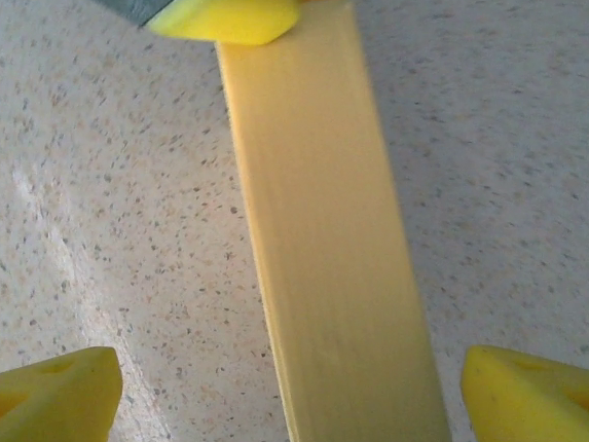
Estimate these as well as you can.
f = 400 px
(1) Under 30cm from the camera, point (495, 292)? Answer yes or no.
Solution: Yes
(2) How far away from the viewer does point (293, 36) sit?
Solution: Roughly 11.7cm
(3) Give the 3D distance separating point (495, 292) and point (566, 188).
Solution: Roughly 7.0cm
